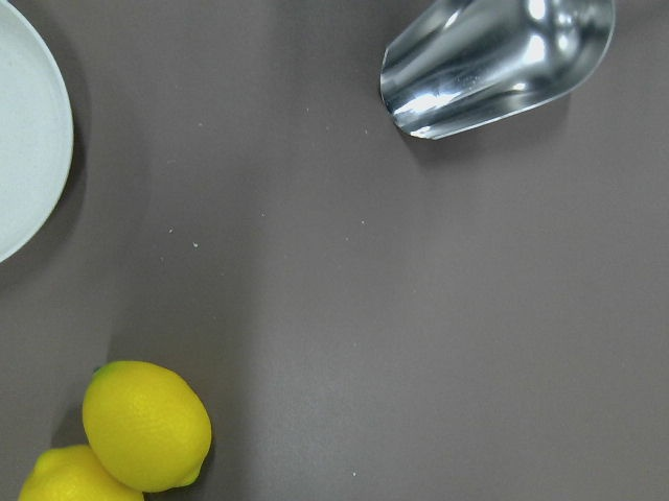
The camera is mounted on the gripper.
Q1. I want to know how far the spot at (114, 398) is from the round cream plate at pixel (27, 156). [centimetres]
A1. roughly 17.8 centimetres

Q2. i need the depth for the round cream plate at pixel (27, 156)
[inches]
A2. I'd say 13.0 inches.

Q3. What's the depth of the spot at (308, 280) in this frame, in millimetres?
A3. The depth is 344 millimetres.

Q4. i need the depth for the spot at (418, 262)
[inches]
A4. The spot at (418, 262) sits about 13.7 inches away.

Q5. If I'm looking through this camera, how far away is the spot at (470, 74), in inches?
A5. I'd say 12.5 inches.

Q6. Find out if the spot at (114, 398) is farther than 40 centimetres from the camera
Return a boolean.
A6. false

